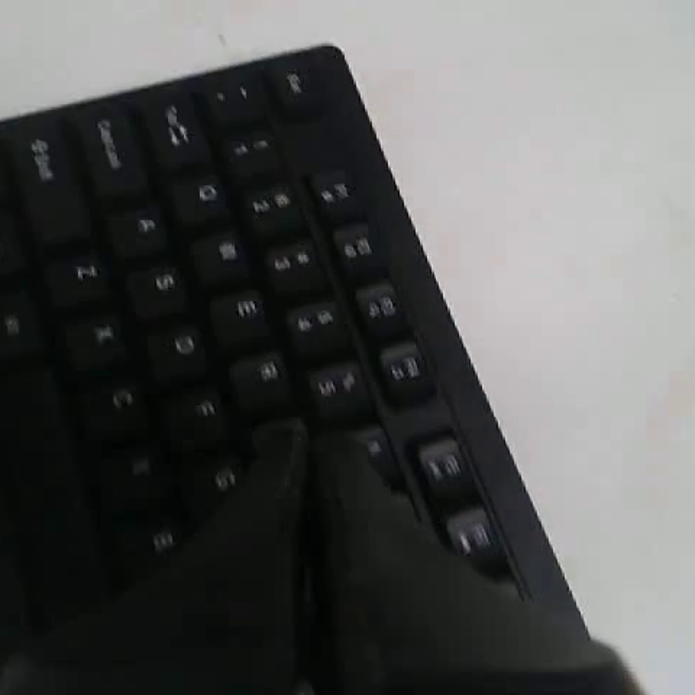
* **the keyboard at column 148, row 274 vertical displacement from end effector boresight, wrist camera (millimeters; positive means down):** -17
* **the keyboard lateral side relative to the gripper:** left
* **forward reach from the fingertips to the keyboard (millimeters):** 86
